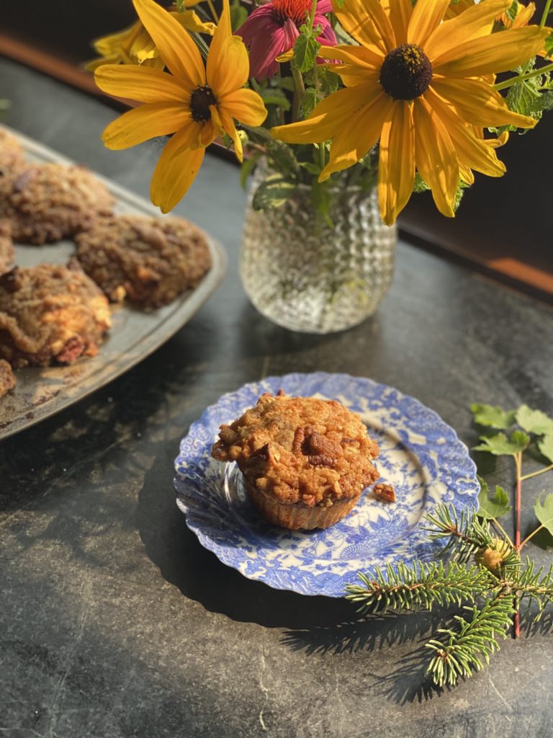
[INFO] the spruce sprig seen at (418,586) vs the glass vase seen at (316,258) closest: The spruce sprig.
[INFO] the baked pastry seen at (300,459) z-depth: 64.7 cm.
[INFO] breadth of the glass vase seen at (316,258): 9.6 cm.
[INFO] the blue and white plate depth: 67.8 cm.
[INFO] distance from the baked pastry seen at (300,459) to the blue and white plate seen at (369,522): 6.0 cm.
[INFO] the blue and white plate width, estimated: 15.4 cm.
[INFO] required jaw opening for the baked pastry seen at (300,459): 8.1 cm.
